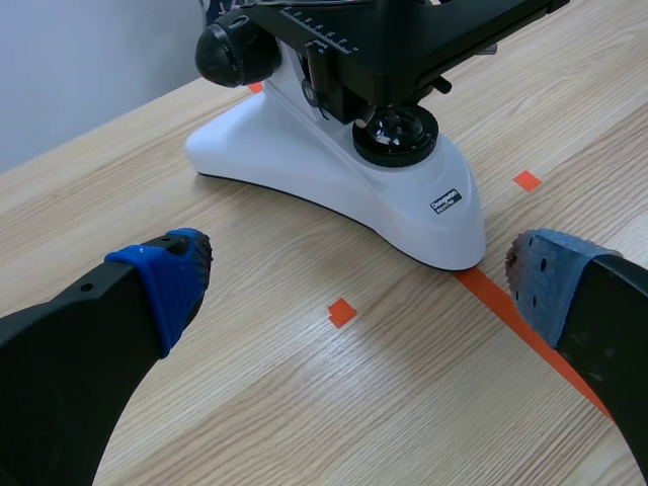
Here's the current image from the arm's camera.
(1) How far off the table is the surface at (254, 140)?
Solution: 0.054 meters
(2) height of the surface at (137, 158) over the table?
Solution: 0.000 meters
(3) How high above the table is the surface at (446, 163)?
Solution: 0.064 meters
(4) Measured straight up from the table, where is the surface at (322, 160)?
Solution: 0.059 meters
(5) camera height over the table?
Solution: 0.286 meters
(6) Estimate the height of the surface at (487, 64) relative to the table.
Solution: 0.000 meters
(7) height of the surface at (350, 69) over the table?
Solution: 0.174 meters
